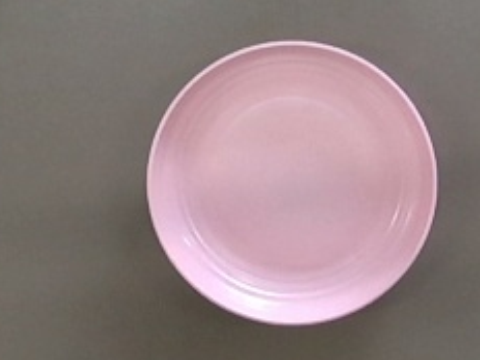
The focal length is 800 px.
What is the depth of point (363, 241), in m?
0.564
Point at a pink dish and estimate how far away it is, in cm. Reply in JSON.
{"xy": [292, 183], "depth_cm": 56.7}
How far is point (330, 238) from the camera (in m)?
0.569
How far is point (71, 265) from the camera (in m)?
0.580
